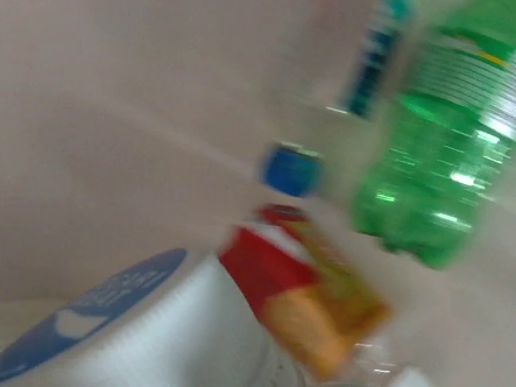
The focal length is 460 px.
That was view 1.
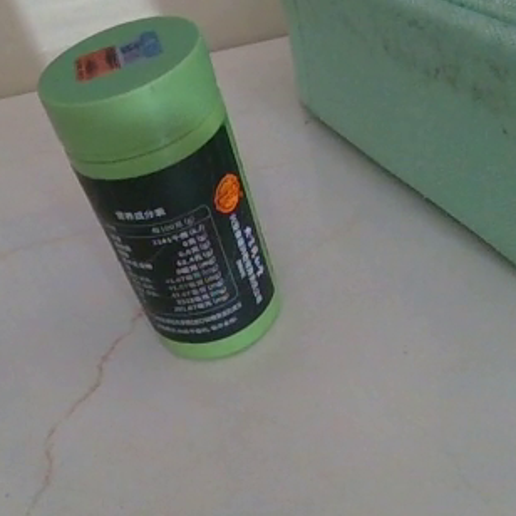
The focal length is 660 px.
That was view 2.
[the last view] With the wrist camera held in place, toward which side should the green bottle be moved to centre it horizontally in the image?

right

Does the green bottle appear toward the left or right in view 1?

right

